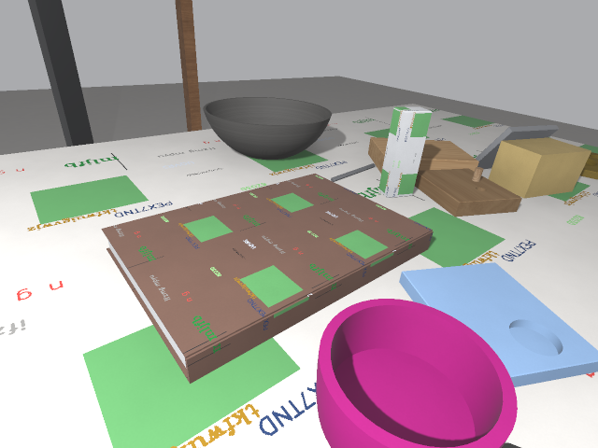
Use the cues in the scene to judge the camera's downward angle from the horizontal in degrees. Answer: 30
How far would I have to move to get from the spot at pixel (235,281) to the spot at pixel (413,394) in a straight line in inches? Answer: 4.2
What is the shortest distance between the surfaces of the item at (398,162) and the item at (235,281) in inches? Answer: 1.9
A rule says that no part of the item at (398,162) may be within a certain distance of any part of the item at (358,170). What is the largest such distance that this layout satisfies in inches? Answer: 1.7
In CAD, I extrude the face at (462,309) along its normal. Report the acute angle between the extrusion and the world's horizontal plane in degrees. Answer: 90
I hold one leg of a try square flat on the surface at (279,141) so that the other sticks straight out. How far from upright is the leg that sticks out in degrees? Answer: 61
